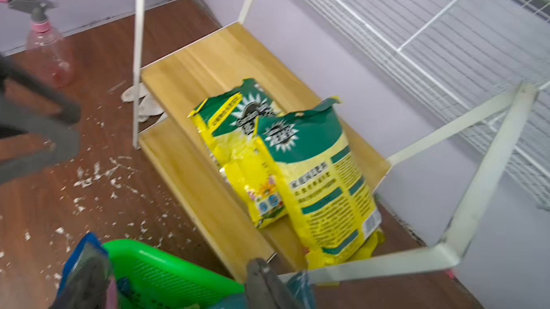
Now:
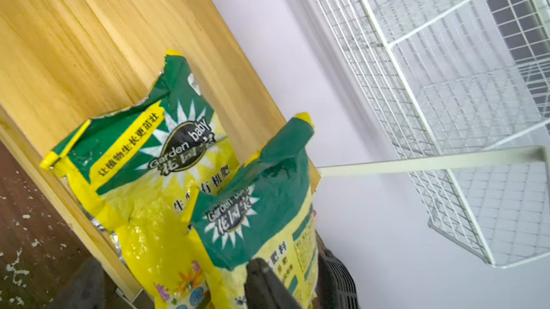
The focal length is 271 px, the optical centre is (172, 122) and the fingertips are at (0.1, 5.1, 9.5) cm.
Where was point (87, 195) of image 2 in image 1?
[207, 136]
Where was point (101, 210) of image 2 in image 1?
[214, 147]
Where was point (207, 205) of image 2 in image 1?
[265, 126]
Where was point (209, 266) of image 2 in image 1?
[272, 163]
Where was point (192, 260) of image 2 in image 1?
[267, 176]
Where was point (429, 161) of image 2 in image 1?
[466, 117]
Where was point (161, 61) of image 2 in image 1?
[240, 82]
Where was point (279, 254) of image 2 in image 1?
[321, 168]
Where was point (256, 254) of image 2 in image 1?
[303, 162]
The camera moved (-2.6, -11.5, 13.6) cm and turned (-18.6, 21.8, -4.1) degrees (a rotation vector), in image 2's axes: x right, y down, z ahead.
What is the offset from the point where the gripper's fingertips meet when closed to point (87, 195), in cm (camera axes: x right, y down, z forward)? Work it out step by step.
Match in image 1: (207, 136)
Lens distortion: small
With the camera's turn undone = (207, 136) rotated by (18.6, -21.8, 4.1) degrees = (103, 43)
Shift in y = 43 − 195 = -152 px
Pixels from centre = 43 − 122 = -79 px
Depth = (focal length × move down − pixels from centre × move ahead) ÷ shift = (271 × (-11.5) − (-79) × 13.6) ÷ (-152) = (-3116.5 − (-1074.4)) ÷ (-152) = -2042.1 ÷ (-152) = 13.4 cm
Right of the camera ≈ -4.2 cm
Down from the camera ≈ 3.4 cm
From the fingertips = (right, down, depth) − fingertips = (-4.2, 3.4, 13.4) − (0.1, 5.1, 9.5) = (-4.3, -1.7, 3.9) cm
Between the fingers? no
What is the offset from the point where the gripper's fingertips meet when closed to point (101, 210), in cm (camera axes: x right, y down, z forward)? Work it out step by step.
Match in image 1: (214, 147)
Lens distortion: small
With the camera's turn undone = (214, 147) rotated by (18.6, -21.8, 4.1) degrees = (110, 56)
Shift in y = 56 − 210 = -154 px
Pixels from centre = 56 − 122 = -66 px
Depth = (focal length × move down − pixels from centre × move ahead) ÷ shift = (271 × (-11.5) − (-66) × 13.6) ÷ (-154) = (-3116.5 − (-897.6)) ÷ (-154) = -2218.9 ÷ (-154) = 14.4 cm
Right of the camera ≈ -3.8 cm
Down from the camera ≈ 4.4 cm
From the fingertips = (right, down, depth) − fingertips = (-3.8, 4.4, 14.4) − (0.1, 5.1, 9.5) = (-3.9, -0.7, 4.9) cm
Between the fingers? no
